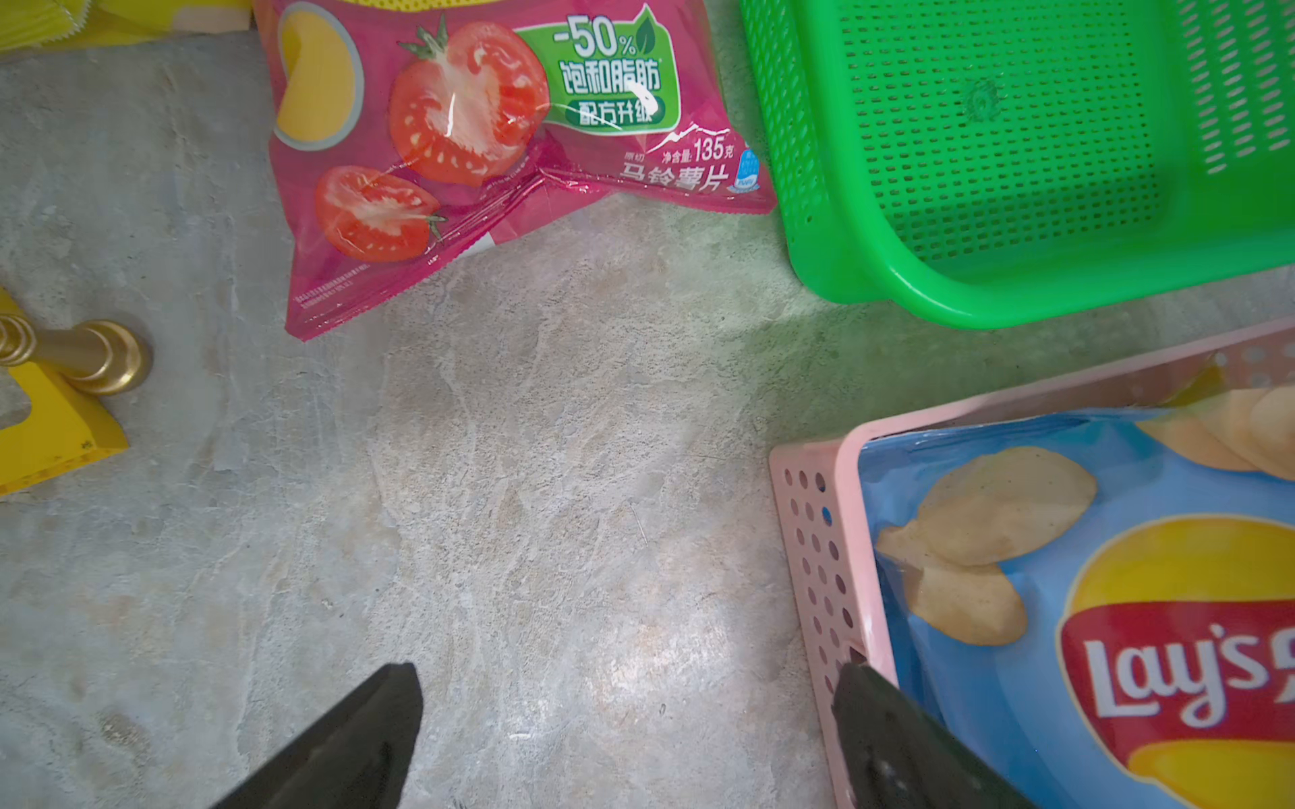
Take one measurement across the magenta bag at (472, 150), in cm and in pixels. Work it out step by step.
Actual size: about 16.4 cm
Edge pixels: (273, 170), (731, 126)
Size in pixels = sqrt((731 - 273)^2 + (170 - 126)^2) = 460 px
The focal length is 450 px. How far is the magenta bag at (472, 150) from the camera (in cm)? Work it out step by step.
Depth = focal length * actual size / size in pixels = 450 * 16.4 / 460 = 16.0 cm
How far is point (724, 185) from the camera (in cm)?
19.0
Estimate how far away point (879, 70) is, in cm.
27.8
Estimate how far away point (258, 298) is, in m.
0.213
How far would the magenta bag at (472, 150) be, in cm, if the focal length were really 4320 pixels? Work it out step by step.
Depth = focal length * actual size / size in pixels = 4320 * 16.4 / 460 = 154.0 cm
